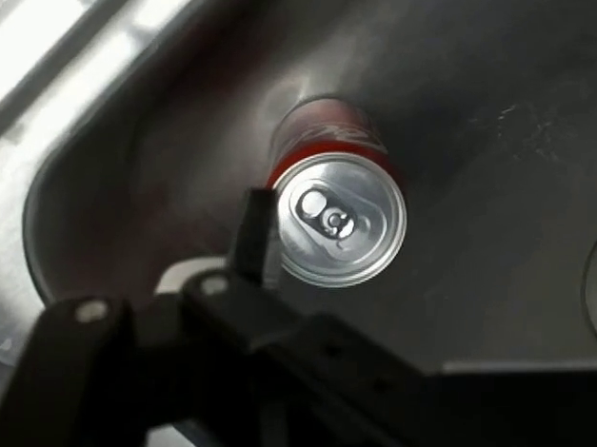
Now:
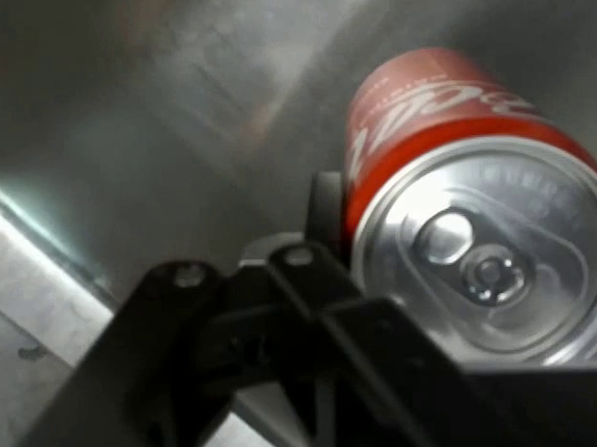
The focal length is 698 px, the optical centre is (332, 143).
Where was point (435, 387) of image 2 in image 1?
on the gripper
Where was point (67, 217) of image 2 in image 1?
hidden
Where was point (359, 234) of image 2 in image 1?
moved
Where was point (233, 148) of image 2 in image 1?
hidden
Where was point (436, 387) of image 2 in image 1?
on the gripper
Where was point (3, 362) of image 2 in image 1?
out of view
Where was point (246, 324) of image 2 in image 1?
on the gripper
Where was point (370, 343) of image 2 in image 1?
on the gripper
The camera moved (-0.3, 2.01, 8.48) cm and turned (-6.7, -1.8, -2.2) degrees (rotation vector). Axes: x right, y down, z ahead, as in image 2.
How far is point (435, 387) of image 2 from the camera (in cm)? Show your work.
In image 1: it moves with the camera, so can't triangulate
Depth ≈ 8.5 cm
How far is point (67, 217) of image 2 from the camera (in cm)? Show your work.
In image 1: hidden, so can't triangulate
Depth ≈ 19.1 cm
